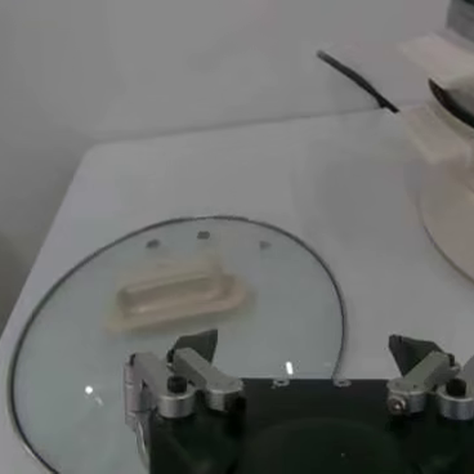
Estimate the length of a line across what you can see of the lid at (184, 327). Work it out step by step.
Actual size ≈ 27.8 cm
Edges: (12, 416), (319, 259)
Apparent size = sqrt((319 - 12)^2 + (416 - 259)^2) = 345 px
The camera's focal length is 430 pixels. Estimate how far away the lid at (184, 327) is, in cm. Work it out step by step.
Distance = focal length * actual size / apparent size = 430 * 27.8 / 345 = 34.6 cm
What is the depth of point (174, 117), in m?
0.62
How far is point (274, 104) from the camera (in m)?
0.63
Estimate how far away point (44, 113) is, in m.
0.58
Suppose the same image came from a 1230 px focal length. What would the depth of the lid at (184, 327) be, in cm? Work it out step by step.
Distance = focal length * actual size / apparent size = 1230 * 27.8 / 345 = 99.1 cm
